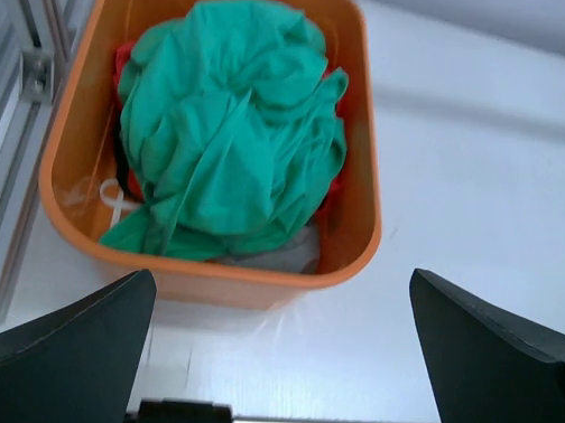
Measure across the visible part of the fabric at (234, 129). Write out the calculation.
Physical size ≈ 21.8 cm
Edges: (121, 117), (344, 142)
Apparent size = √((344 − 121)² + (142 − 117)²) = 224 px
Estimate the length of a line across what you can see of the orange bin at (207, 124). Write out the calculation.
Physical size ≈ 27.2 cm
Edges: (59, 108), (374, 144)
Apparent size = √((374 − 59)² + (144 − 108)²) = 317 px
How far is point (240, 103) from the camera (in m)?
0.380
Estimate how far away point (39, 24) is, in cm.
43.9
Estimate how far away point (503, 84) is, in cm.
78.7
